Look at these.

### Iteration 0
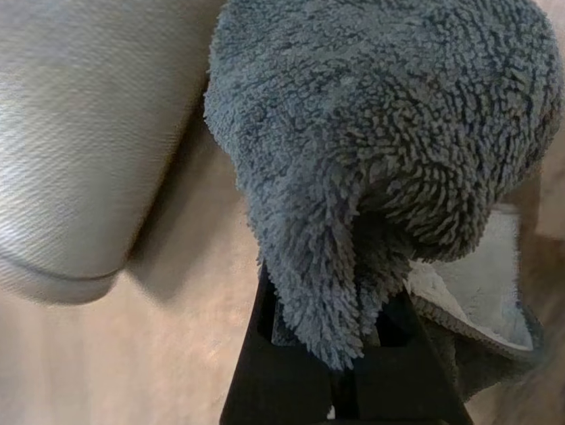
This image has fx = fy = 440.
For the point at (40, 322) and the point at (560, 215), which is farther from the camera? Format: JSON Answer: {"answer": "point at (40, 322)"}

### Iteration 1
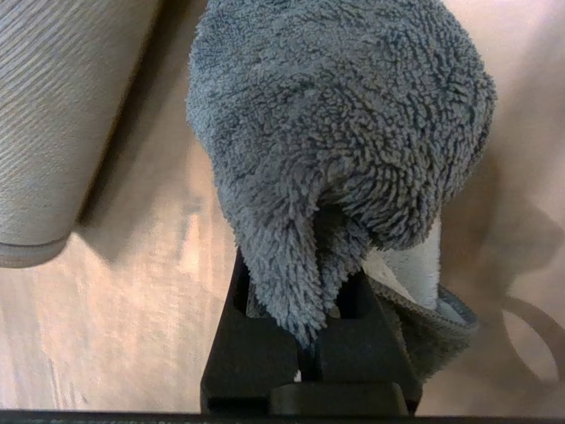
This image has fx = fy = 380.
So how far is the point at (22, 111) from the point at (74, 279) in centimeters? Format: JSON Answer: {"answer_cm": 25.2}

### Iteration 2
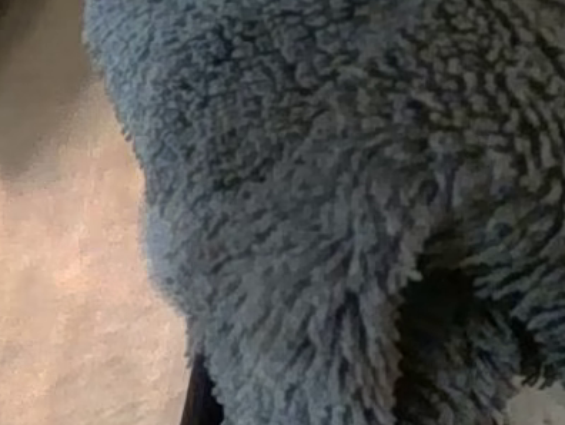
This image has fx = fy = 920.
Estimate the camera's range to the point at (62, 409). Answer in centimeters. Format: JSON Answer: {"answer_cm": 32.6}
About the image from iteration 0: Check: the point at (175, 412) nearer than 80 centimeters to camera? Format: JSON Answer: {"answer": true}
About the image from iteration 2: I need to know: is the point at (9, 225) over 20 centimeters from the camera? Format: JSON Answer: {"answer": true}

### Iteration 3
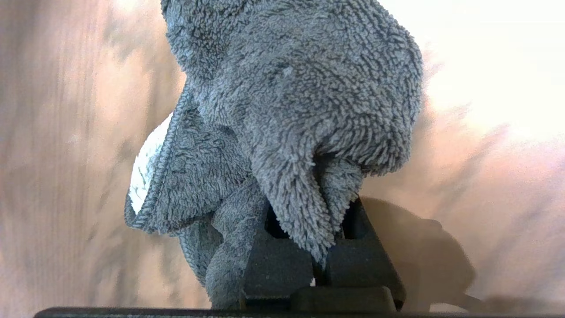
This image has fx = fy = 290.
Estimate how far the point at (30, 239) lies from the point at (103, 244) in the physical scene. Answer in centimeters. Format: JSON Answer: {"answer_cm": 7.8}
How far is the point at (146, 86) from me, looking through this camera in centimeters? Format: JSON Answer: {"answer_cm": 18.7}

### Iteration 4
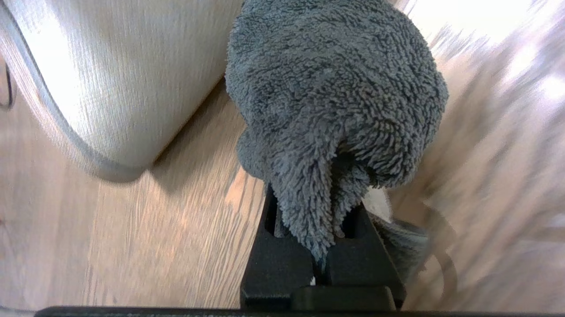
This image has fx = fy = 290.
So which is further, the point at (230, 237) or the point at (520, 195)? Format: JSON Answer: {"answer": "point at (230, 237)"}
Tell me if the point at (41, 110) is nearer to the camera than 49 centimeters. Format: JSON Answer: {"answer": true}
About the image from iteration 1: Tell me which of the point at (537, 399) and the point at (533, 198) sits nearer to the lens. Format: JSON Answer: {"answer": "point at (533, 198)"}
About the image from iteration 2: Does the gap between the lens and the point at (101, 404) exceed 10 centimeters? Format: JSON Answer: {"answer": true}
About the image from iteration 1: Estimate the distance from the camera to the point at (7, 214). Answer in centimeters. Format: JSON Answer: {"answer_cm": 22.6}
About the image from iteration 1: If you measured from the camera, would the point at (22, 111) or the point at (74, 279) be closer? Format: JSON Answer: {"answer": "point at (22, 111)"}
